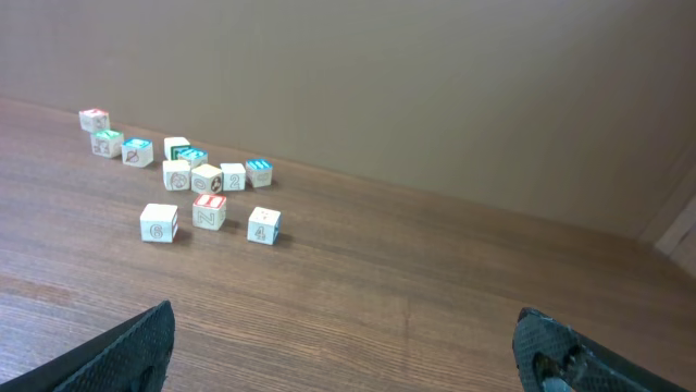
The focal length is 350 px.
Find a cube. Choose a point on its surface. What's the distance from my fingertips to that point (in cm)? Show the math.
Where the fingertips would meet: at (343, 324), depth ~ 9.5 cm
Cube: at (158, 217), depth ~ 36.3 cm
Ahead = object depth - fingertip depth = 36.3 - 9.5 = 26.8 cm
Right of the fingertips ~ -19.3 cm
Down from the fingertips ~ -1.2 cm
Distance = sqrt(ahead**2 + right**2 + down**2) = sqrt(26.8**2 + (-19.3)**2 + (-1.2)**2) = 33.0 cm
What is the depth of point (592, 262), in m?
0.523
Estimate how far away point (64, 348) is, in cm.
25.2
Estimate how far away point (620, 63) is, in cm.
52.0
